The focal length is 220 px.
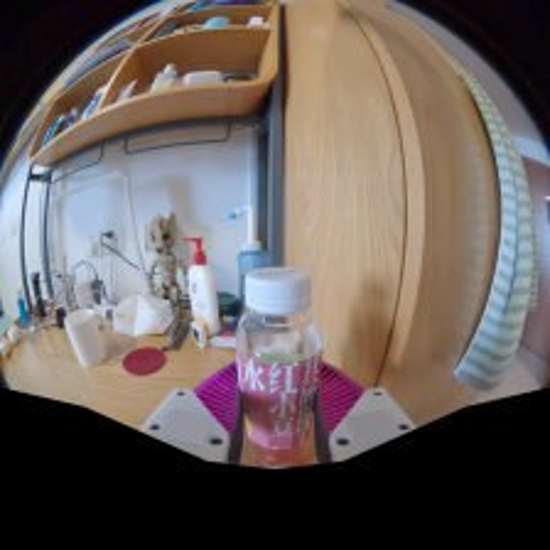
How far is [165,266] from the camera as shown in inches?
17.85

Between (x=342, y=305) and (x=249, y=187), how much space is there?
1.580 feet

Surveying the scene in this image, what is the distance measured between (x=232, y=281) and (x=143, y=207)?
1.177 feet

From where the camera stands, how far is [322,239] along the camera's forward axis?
27.9 cm

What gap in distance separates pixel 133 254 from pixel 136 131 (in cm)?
36.4

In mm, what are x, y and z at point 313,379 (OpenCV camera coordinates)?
(20, 58, 107)

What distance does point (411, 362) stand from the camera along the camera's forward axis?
0.505 feet

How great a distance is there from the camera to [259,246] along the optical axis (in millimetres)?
465

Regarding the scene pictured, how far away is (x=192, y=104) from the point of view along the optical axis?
32.5cm

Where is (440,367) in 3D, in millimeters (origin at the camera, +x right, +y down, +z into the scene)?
(186, 105, 168)

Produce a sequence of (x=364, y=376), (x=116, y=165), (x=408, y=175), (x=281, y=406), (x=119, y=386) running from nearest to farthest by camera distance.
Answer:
(x=281, y=406) < (x=408, y=175) < (x=364, y=376) < (x=119, y=386) < (x=116, y=165)

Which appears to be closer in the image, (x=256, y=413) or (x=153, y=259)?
(x=256, y=413)

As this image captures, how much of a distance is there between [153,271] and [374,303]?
1.569ft

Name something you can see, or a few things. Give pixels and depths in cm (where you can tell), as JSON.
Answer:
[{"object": "spray bottle", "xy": [202, 295], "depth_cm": 38.3}, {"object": "wooden shelf", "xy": [173, 87]}, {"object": "red coaster", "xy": [146, 362], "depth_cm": 30.0}, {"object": "white mug", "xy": [89, 337]}, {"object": "small figurine", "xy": [163, 259], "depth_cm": 44.5}, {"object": "wooden desk", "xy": [74, 374]}]

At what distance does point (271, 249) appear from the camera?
438mm

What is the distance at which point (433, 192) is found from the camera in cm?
12.0

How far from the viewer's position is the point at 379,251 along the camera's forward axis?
17.5 cm

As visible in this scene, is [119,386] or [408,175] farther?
[119,386]
